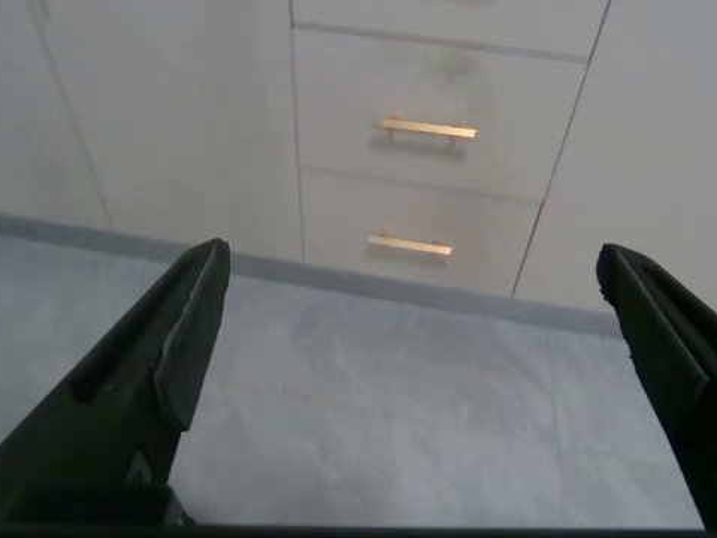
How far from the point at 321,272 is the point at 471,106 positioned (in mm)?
463

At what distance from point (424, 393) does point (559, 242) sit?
346 millimetres

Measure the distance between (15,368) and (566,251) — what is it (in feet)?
3.15

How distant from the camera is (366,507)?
0.72 metres

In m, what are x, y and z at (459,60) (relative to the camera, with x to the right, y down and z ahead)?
(0.135, -0.277, 0.646)

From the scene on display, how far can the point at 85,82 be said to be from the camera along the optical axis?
789 millimetres

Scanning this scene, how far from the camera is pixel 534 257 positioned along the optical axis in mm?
833

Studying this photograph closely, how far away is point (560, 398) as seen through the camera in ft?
2.87

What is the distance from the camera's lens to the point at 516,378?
0.90 metres

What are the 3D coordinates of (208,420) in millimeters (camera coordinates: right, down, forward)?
(-237, 242, 796)

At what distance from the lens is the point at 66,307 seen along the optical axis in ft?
3.20

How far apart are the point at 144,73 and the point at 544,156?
0.61 metres

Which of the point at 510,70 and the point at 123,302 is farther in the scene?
the point at 123,302

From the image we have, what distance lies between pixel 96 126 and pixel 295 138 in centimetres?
34.7

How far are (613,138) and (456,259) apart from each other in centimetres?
31.4

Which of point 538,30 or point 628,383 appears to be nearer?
point 538,30

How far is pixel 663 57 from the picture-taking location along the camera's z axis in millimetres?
599

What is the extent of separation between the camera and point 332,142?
0.76m

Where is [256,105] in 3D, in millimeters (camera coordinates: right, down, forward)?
(-152, -246, 748)

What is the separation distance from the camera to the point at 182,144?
82.3 centimetres
